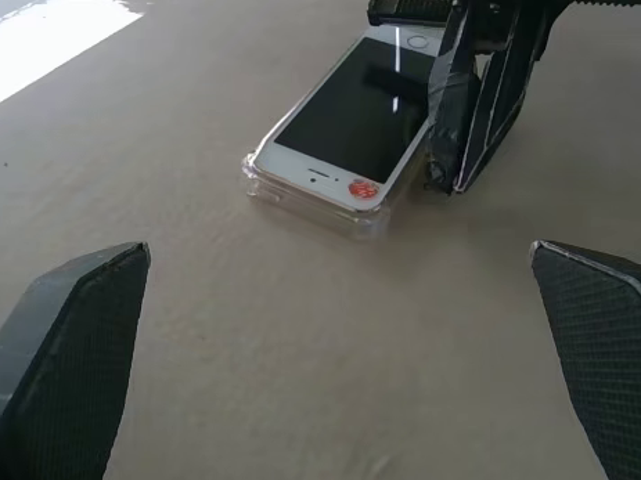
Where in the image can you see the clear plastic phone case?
[314, 208]

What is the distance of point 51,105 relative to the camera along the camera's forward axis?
237mm

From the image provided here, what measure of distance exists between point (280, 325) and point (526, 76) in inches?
4.99

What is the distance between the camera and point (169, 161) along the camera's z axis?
219 millimetres

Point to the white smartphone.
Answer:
(357, 114)

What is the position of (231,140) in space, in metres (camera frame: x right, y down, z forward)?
(-0.038, -0.043, 0.231)

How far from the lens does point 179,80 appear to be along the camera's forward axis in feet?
0.842

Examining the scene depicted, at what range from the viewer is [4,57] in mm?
260

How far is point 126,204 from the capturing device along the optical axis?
0.658ft

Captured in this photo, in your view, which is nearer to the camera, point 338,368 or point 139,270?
point 139,270

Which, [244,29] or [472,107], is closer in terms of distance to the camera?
[472,107]

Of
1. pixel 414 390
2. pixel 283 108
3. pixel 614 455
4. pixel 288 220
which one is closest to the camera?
pixel 614 455

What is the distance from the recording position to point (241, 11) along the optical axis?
30.6 cm

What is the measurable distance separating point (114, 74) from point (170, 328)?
0.151 meters

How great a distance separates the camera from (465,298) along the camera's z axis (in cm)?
18.3

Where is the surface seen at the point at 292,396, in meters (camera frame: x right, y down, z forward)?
(-0.008, 0.044, 0.154)

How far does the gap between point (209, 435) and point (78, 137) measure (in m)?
0.144

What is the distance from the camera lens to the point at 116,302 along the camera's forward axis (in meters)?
0.084

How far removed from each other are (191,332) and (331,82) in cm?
13.1
